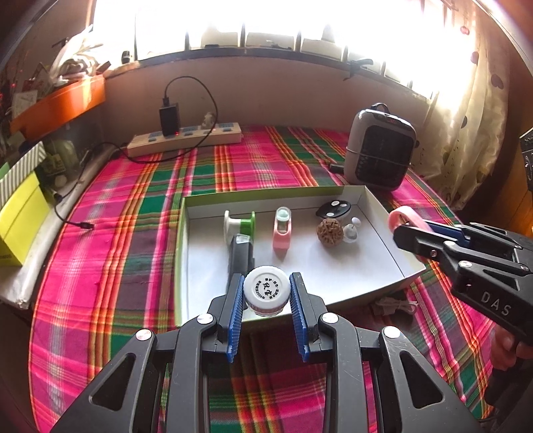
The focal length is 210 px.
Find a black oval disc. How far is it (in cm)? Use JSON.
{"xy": [332, 209], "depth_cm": 24.7}
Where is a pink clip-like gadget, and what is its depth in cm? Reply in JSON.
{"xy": [282, 230], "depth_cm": 21.5}
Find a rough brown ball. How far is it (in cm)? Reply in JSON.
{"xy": [329, 232], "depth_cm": 21.2}
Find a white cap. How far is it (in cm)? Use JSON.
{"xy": [266, 288], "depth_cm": 10.7}
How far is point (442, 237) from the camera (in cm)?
9.8
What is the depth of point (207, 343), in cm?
6.8
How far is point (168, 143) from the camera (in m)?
0.364
